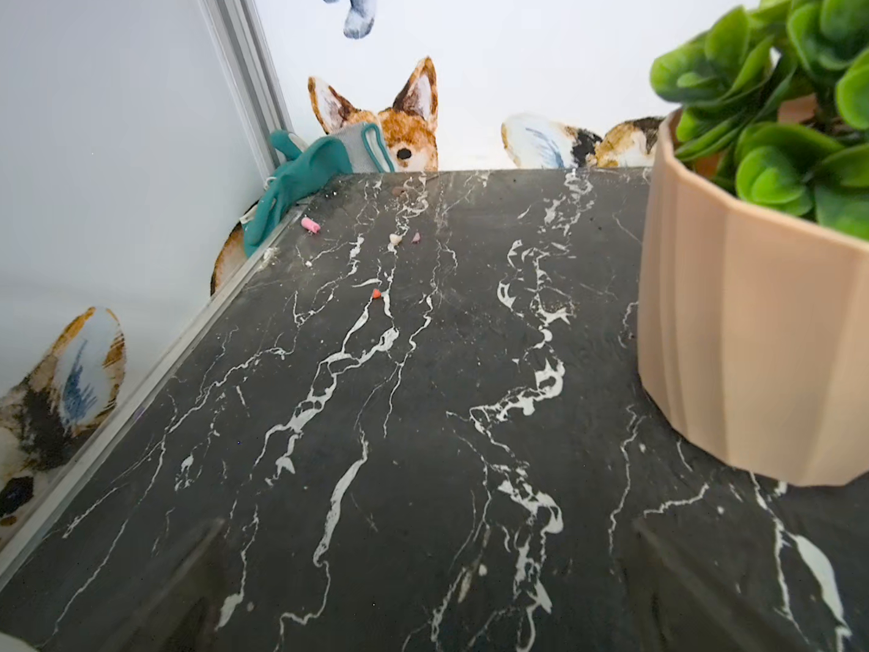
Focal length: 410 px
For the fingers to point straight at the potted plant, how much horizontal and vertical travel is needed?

0.107 meters right and 0.048 meters up.

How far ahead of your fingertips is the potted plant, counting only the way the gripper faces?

Estimated 0.038 meters.

